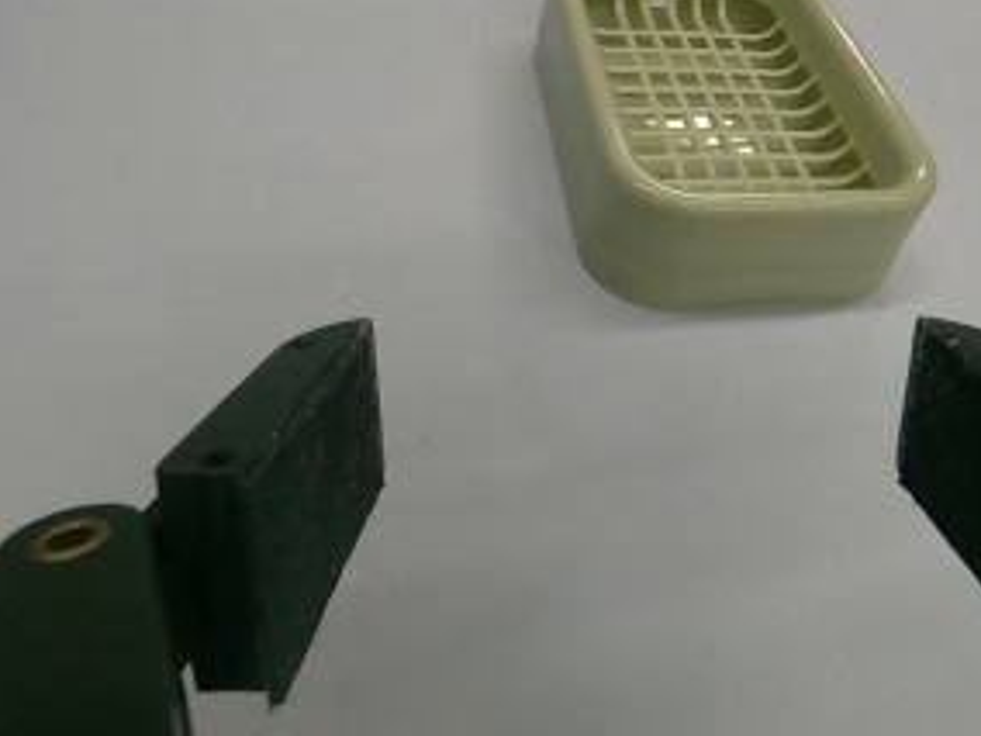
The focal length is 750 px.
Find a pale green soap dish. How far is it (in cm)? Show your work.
Pixel: (747, 167)
Edge pixels: (550, 124), (906, 124)
Apparent span = 906 − 550 = 356 px
Actual span ≈ 9.3 cm
Distance from the camera = focal length × actual span ÷ apparent span = 750 × 9.3 ÷ 356 = 19.6 cm
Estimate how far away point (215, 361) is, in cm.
15.9
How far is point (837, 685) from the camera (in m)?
0.134
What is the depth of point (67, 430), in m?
0.146
